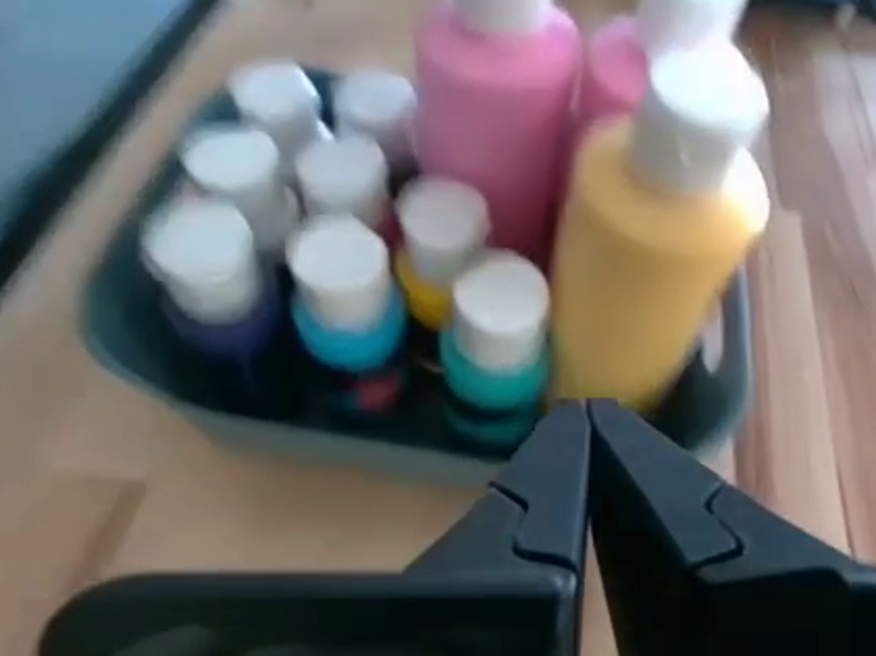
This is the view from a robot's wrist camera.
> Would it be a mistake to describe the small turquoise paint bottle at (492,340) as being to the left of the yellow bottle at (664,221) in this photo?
no
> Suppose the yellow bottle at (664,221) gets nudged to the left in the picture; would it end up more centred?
yes
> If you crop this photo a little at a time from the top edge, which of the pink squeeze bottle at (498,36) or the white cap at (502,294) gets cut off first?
the pink squeeze bottle
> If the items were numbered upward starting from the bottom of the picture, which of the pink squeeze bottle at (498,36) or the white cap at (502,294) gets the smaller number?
the white cap
